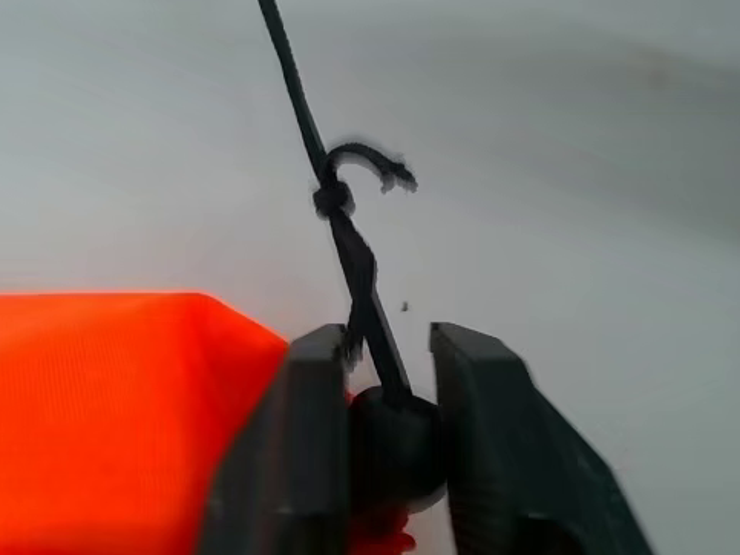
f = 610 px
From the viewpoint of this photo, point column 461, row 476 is 3 in away.
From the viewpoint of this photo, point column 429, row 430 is 3 in away.
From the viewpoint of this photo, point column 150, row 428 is 3 in away.
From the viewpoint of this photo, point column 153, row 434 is 3 in away.
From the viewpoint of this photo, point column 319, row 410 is 3 in away.
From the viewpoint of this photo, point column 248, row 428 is 3 in away.
